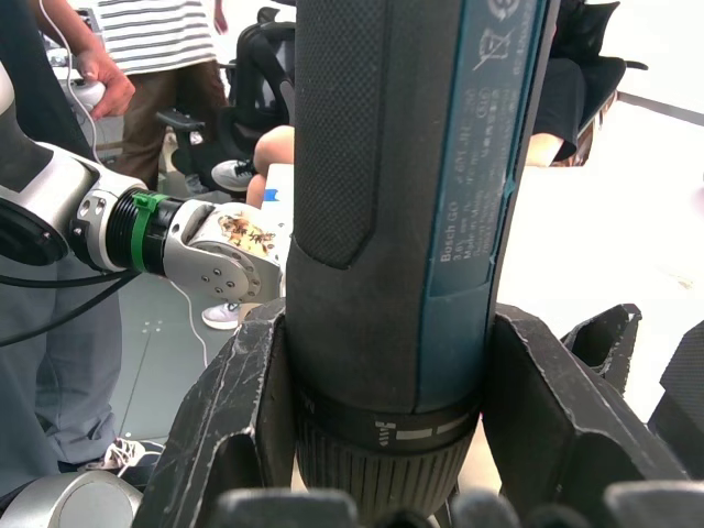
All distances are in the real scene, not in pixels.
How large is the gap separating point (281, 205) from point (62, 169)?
0.274 m

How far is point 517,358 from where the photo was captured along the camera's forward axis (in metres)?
0.069

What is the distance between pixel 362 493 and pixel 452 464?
0.058 feet

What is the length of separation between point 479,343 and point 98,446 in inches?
41.93

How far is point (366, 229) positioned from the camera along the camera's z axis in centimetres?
6.0

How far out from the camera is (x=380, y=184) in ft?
0.191

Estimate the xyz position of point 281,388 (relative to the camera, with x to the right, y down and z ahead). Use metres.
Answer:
(-0.012, 0.021, 0.072)

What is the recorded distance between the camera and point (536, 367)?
6.4 centimetres

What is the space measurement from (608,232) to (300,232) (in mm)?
532

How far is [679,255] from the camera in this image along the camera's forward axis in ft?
1.504

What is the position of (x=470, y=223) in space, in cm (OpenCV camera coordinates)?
(1.6, -0.5, 6.1)

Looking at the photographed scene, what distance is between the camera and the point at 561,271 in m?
0.415

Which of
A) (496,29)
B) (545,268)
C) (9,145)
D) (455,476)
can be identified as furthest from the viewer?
(545,268)

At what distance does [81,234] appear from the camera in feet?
0.910

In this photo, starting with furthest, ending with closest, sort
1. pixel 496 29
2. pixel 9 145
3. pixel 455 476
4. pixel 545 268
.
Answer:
1. pixel 545 268
2. pixel 9 145
3. pixel 455 476
4. pixel 496 29

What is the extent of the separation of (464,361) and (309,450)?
3.5 cm

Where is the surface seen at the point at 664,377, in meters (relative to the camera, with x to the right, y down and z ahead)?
(0.113, 0.043, 0.156)

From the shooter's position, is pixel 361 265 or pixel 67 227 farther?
pixel 67 227

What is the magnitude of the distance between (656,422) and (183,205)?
274 millimetres

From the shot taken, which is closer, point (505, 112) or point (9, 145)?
point (505, 112)

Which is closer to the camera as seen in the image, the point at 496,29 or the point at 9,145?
the point at 496,29

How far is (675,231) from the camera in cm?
51.6

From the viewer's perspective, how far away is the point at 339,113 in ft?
0.191
